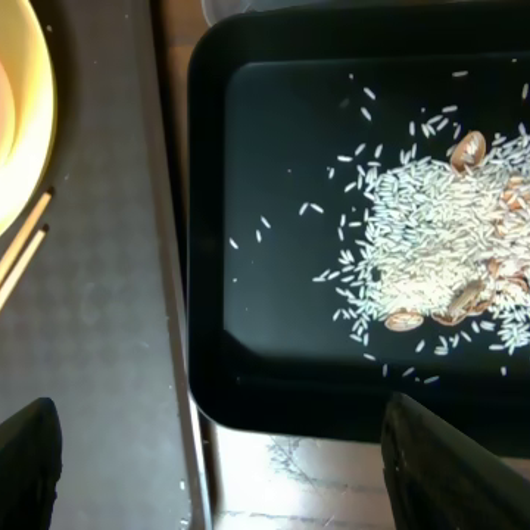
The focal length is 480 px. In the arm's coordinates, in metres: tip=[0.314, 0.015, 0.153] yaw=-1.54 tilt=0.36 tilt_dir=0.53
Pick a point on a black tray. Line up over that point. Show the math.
Black tray: at (276, 295)
Going straight down, the gripper lands at: (269, 295)
Offset right in the image ≈ 0.004 m
Offset up in the image ≈ 0.000 m
Image right, in the arm's axes = (cos(yaw), sin(yaw)) = (cos(-1.54), sin(-1.54)) = (0.031, -1.000)
Image up, in the arm's axes = (-sin(yaw), cos(yaw)) = (1.000, 0.031)
Move = offset right × image right + offset up × image up = 0.004 × (0.031, -1.000) + 0.000 × (1.000, 0.031) = (0.000, -0.004) m
New position = tip + move = (0.314, 0.015) + (0.000, -0.004) = (0.314, 0.011) m
Distance to move = √(0.000² + (-0.004)²) = 0.004 m
Lined up already (within 0.02 m)? 0.004 < 0.02, so yes
